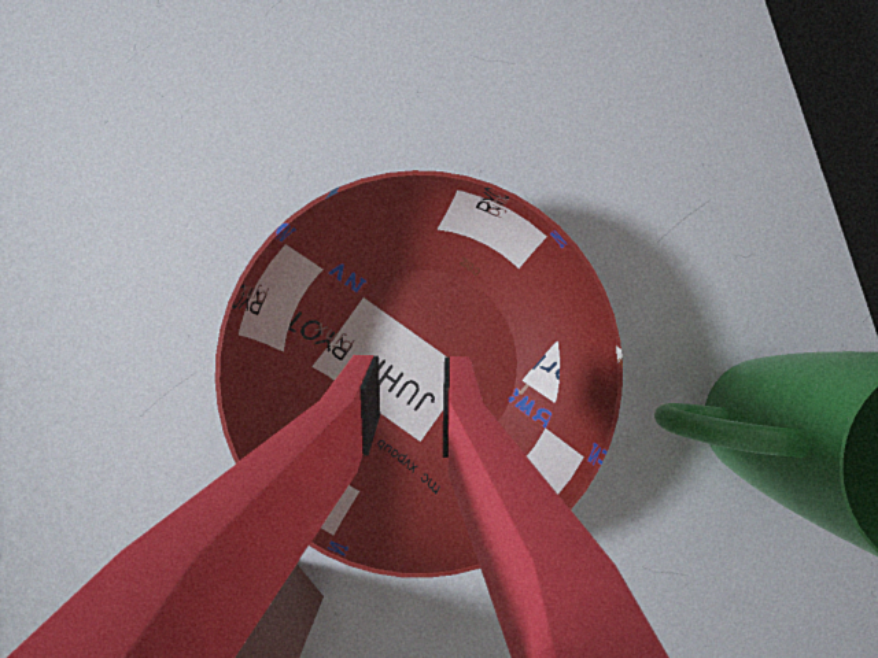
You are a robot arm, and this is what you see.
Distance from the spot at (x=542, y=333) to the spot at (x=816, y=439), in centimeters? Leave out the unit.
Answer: 11
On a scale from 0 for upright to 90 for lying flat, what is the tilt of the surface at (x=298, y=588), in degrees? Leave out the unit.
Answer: 0
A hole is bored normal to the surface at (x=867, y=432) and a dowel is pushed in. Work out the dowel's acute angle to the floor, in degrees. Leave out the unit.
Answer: 7
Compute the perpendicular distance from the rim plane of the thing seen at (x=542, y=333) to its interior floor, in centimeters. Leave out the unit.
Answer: 5
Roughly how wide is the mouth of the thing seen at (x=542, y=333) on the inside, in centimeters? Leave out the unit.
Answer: 15
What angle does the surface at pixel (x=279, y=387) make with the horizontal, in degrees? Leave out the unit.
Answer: 52
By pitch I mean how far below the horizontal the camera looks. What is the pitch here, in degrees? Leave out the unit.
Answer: 89
